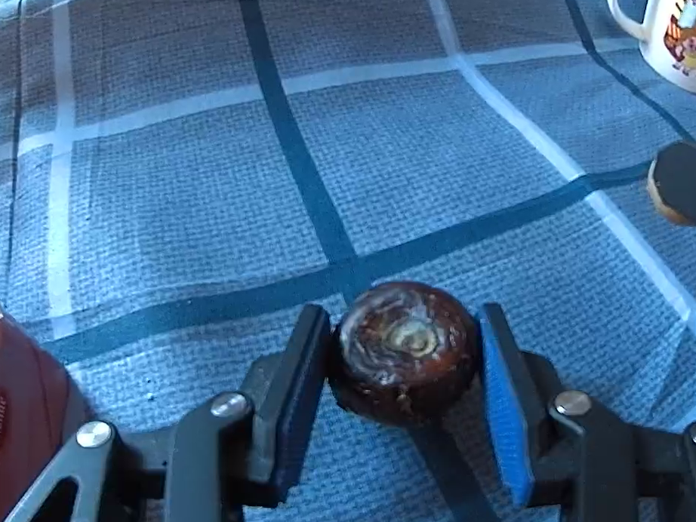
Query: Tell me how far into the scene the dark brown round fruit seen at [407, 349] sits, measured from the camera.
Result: Looks like 10.5 cm.
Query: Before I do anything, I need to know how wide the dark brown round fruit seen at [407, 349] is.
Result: Best guess: 3.5 cm.
